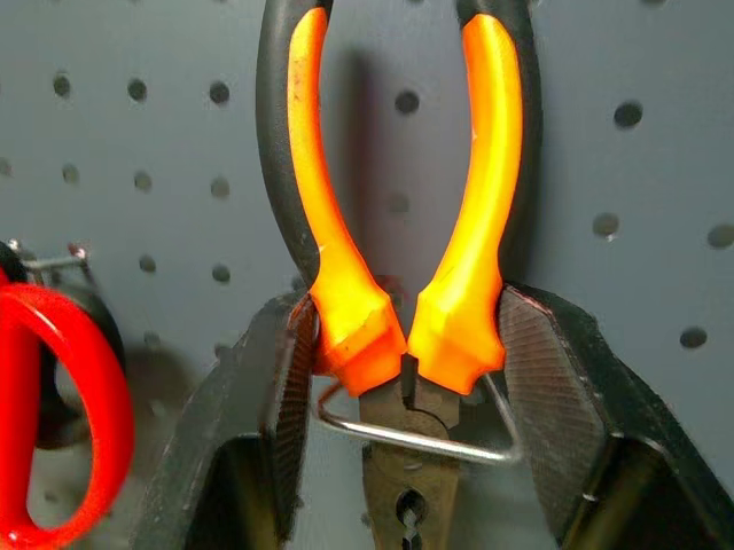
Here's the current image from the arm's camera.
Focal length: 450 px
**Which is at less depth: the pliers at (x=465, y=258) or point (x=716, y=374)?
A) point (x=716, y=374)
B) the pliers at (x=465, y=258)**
B

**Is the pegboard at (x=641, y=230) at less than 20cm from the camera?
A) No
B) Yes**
B

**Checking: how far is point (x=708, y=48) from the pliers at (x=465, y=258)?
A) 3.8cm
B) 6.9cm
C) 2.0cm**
B

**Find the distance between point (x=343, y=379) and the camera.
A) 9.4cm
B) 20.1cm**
A

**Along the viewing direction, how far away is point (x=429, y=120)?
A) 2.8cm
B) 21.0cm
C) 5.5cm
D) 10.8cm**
D

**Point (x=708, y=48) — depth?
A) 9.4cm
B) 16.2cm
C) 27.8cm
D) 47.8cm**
A

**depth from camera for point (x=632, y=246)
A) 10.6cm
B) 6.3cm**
A

